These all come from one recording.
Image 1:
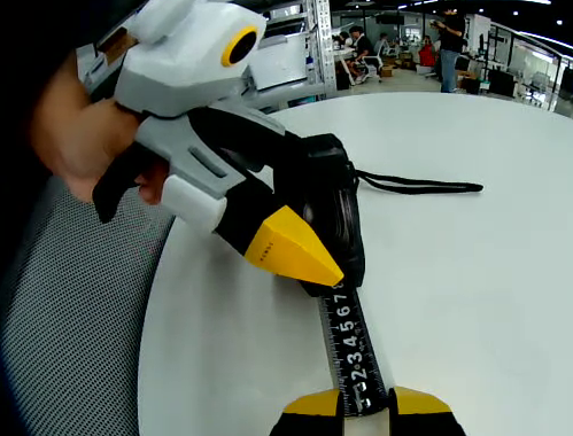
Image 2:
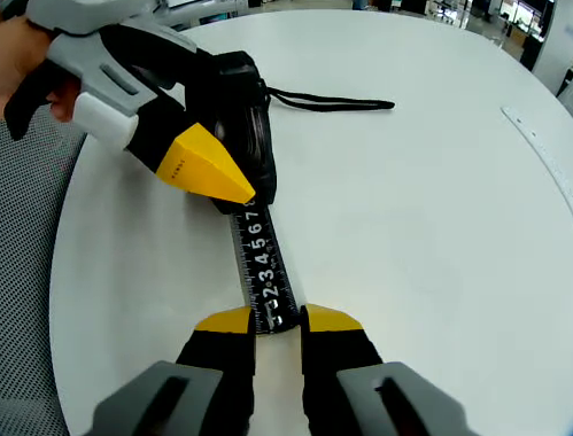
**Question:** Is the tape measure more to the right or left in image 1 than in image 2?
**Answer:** Right

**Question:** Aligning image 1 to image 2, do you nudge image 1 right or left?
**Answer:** Left

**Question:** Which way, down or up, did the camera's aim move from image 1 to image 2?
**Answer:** Down

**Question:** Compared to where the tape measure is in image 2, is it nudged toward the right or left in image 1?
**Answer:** Right

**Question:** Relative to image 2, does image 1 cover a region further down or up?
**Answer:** Up

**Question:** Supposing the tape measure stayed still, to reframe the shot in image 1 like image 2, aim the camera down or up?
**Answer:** Down

